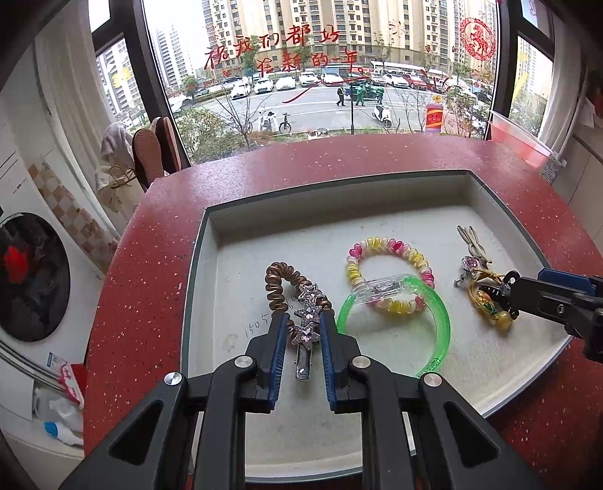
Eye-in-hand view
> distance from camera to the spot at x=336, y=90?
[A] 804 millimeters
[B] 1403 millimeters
A
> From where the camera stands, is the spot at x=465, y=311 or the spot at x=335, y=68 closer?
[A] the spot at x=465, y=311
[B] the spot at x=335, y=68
A
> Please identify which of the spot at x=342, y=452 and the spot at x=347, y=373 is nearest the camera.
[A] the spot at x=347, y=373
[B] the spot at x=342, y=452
A
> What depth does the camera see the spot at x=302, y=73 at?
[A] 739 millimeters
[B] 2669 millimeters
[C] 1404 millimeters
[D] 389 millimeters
A
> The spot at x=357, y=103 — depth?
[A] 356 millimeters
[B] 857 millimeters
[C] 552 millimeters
B
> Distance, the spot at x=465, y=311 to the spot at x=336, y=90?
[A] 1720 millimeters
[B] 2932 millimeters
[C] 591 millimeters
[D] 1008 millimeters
D
